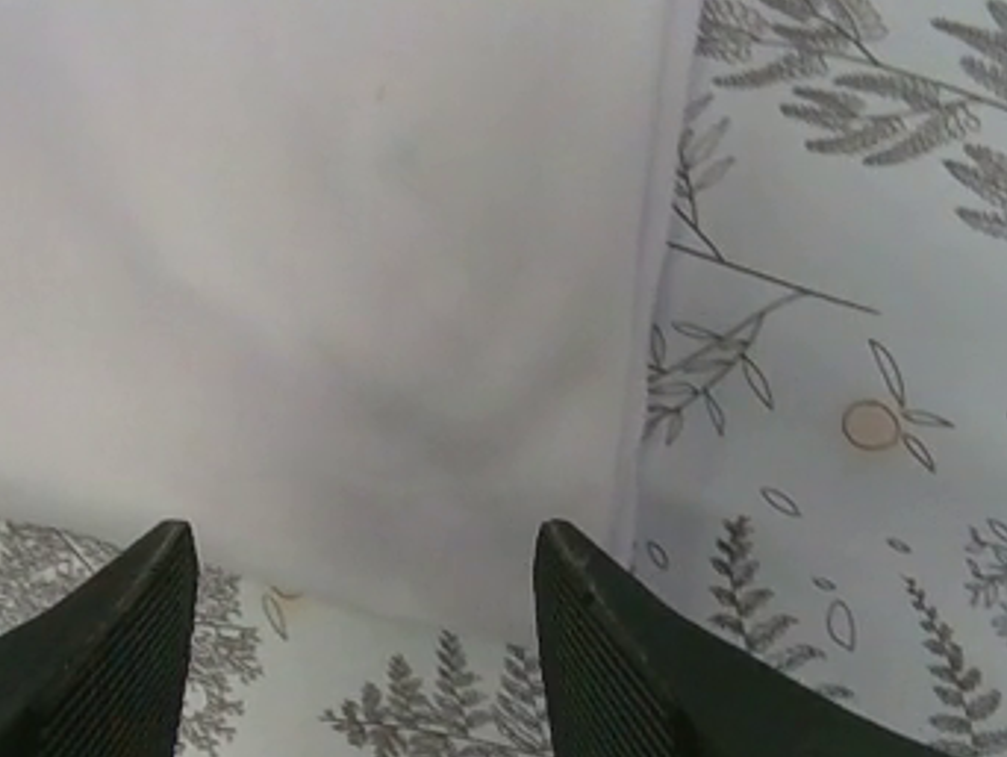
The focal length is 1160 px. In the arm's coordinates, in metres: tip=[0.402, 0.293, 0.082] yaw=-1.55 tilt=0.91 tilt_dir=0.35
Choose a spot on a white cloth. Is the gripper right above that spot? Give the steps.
White cloth: at (172, 63)
Going straight down, the gripper lands at: (500, 496)
Error right in the image ≈ -0.054 m
Error up in the image ≈ 0.077 m
Image right, in the arm's axes = (cos(yaw), sin(yaw)) = (cos(-1.55), sin(-1.55)) = (0.021, -1.000)
Image up, in the arm's axes = (-sin(yaw), cos(yaw)) = (1.000, 0.021)
Move = error right × image right + error up × image up = -0.054 × (0.021, -1.000) + 0.077 × (1.000, 0.021) = (0.076, 0.056) m
Goal = tip + move = (0.402, 0.293) + (0.076, 0.056) = (0.478, 0.349) m
Distance to move = √(0.076² + 0.056²) = 0.094 m
Lined up (within 0.02 m)? 0.094 ≥ 0.02, so no
